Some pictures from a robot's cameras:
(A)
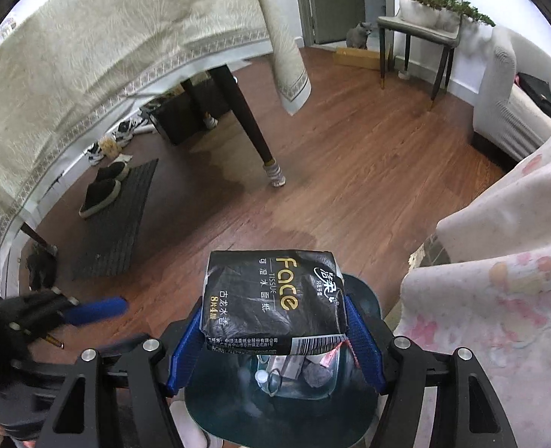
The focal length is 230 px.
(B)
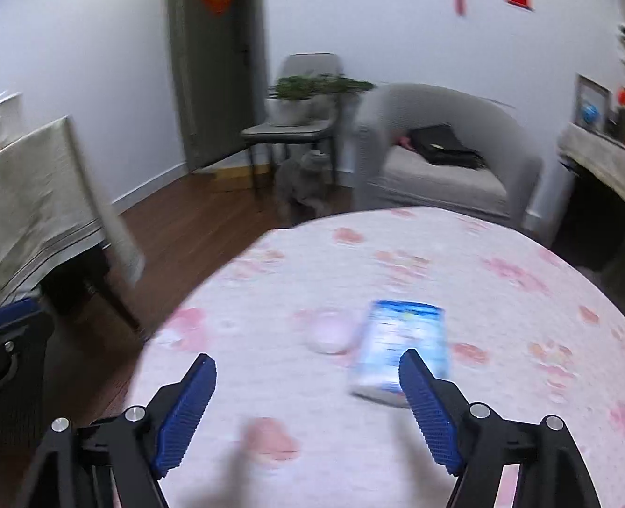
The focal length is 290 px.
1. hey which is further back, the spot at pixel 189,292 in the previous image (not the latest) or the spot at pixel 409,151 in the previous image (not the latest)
In terms of distance to the camera, between the spot at pixel 189,292 in the previous image (not the latest) and the spot at pixel 409,151 in the previous image (not the latest) the larger belongs to the spot at pixel 409,151 in the previous image (not the latest).
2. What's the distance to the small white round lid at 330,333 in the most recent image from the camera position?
In camera coordinates, the small white round lid at 330,333 in the most recent image has a depth of 19.5cm.
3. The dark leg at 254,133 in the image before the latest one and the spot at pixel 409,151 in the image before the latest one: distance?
The Euclidean distance from the dark leg at 254,133 in the image before the latest one to the spot at pixel 409,151 in the image before the latest one measures 58.3cm.
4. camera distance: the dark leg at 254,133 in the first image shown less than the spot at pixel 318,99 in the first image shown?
Yes.
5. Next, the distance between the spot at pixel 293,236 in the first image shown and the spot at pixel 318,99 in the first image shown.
Taking depth into account, the spot at pixel 293,236 in the first image shown and the spot at pixel 318,99 in the first image shown are 76.8cm apart.
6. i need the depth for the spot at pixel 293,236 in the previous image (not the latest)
From where the picture was taken, the spot at pixel 293,236 in the previous image (not the latest) is about 62.6cm away.
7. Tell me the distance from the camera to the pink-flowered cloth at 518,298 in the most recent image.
The pink-flowered cloth at 518,298 in the most recent image has a depth from the camera of 21.3cm.
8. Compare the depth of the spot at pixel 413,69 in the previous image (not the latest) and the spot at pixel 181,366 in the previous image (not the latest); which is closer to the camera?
Checking the spot at pixel 413,69 in the previous image (not the latest) against the spot at pixel 181,366 in the previous image (not the latest), the one with less depth is the spot at pixel 181,366 in the previous image (not the latest).
